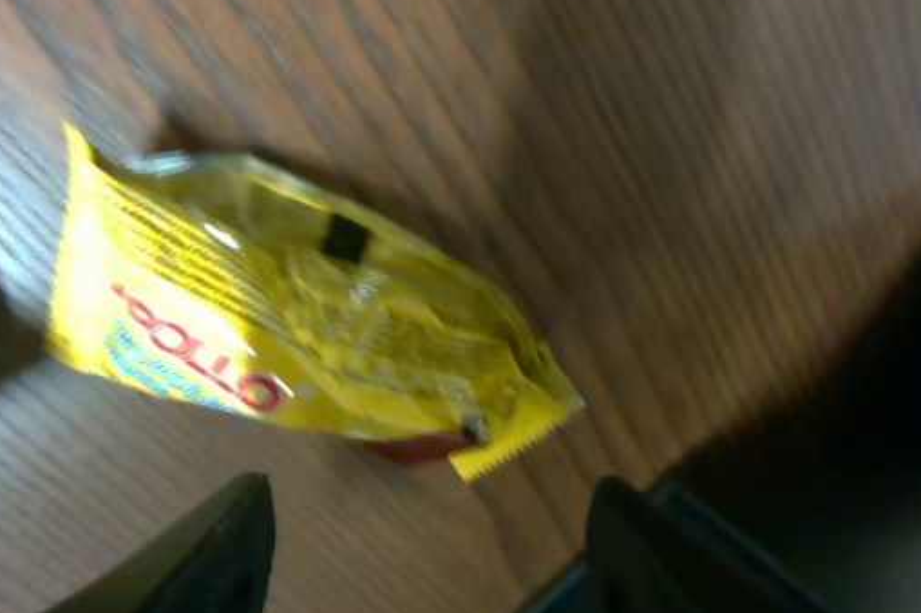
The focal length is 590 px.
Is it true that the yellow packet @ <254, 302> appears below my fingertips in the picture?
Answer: no
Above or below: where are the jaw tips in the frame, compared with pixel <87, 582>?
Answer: above
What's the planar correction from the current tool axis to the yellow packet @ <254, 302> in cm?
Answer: 2.9 to the left, 2.7 up
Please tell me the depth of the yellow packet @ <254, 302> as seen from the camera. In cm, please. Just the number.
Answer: 10.1
